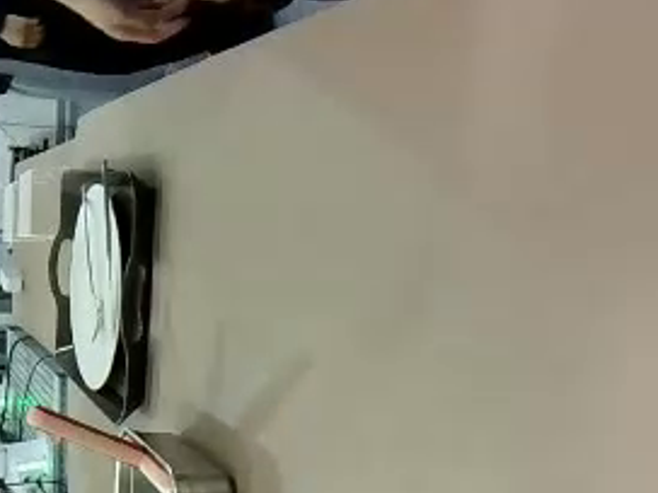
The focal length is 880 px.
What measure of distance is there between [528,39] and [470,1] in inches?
2.16

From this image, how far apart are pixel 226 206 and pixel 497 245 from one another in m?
0.36

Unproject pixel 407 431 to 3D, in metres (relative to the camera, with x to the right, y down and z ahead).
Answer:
(0.047, 0.105, 0.495)

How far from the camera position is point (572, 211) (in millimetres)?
391

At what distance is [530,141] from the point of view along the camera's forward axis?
1.368 feet

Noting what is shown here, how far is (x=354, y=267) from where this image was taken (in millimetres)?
558

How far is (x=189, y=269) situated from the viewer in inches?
32.21

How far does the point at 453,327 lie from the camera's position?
0.47 meters

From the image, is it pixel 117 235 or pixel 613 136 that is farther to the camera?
pixel 117 235

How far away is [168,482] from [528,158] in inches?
16.83

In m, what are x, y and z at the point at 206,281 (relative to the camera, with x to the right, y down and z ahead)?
(-0.109, 0.031, 0.784)

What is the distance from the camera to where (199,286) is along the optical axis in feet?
2.62

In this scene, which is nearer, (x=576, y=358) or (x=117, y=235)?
(x=576, y=358)

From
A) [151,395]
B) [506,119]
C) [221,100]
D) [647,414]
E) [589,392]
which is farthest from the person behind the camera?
[151,395]

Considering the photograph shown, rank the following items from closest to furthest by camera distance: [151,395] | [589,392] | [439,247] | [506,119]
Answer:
[589,392] < [506,119] < [439,247] < [151,395]

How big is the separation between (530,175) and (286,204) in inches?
10.40

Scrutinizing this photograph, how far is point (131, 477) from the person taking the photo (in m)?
0.82

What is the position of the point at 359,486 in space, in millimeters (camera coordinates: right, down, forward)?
(21, 150, 538)

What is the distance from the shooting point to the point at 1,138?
4.90 metres

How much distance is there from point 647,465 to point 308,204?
1.097 feet

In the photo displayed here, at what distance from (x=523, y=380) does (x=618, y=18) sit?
17.4 centimetres

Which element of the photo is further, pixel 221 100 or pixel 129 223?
pixel 129 223

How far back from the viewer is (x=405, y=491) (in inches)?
19.46
